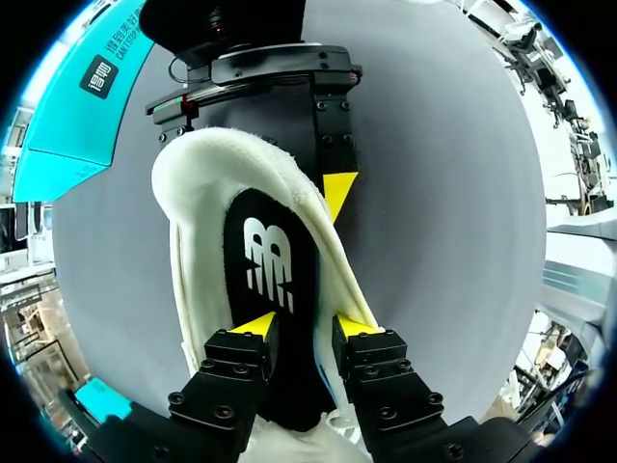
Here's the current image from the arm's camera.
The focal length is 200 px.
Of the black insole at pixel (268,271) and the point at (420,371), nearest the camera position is the black insole at pixel (268,271).
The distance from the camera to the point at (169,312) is 0.165 meters.
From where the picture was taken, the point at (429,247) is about 0.159 meters away.
